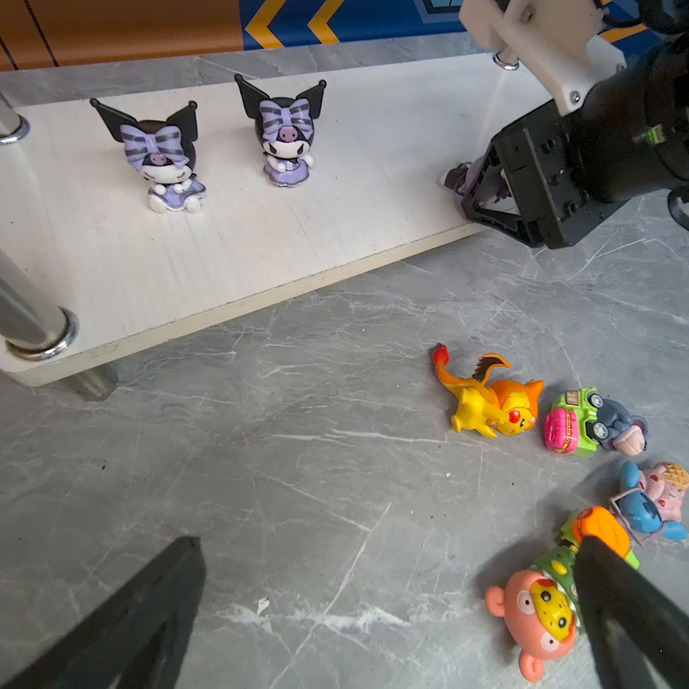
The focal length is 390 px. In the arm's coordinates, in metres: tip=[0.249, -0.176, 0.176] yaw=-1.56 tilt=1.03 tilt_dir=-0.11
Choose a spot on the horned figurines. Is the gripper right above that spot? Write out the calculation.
Horned figurines: pixel (162, 155)
Where the gripper would land: (337, 576)
Offset right in the image ≈ -0.124 m
Offset up in the image ≈ 0.194 m
Image right, in the arm's axes = (cos(yaw), sin(yaw)) = (cos(-1.56), sin(-1.56)) = (0.011, -1.000)
Image up, in the arm's axes = (-sin(yaw), cos(yaw)) = (1.000, 0.011)
Move = offset right · image right + offset up · image up = -0.124 · (0.011, -1.000) + 0.194 · (1.000, 0.011) = (0.193, 0.126) m
Target = tip + move = (0.249, -0.176) + (0.193, 0.126) = (0.442, -0.050) m
Distance to move = √(0.193² + 0.126²) = 0.230 m
Lined up (within 0.02 m)? 0.230 ≥ 0.02, so no
